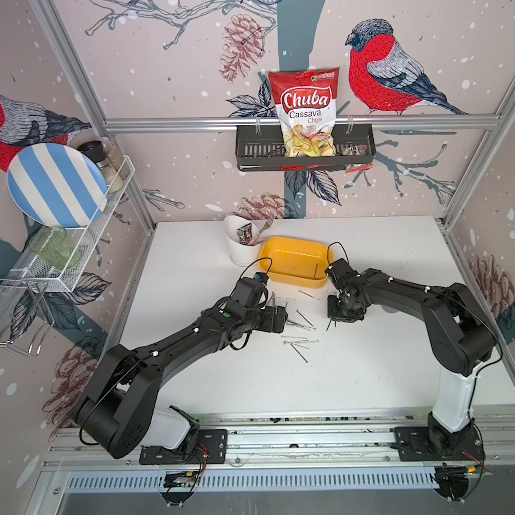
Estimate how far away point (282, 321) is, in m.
0.795
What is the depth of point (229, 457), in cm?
74.5
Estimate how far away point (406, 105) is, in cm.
95.5
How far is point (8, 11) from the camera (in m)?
0.695
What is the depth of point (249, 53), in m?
0.836
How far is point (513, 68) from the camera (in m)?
0.855
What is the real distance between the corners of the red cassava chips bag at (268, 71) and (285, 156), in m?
0.218
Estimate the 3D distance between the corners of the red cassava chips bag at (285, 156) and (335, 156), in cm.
14.6
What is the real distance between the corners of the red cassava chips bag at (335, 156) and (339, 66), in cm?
22.4
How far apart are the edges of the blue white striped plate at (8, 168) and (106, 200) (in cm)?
19.5
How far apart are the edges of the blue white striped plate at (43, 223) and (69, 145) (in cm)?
19.6
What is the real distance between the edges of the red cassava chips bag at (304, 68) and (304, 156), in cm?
21.7
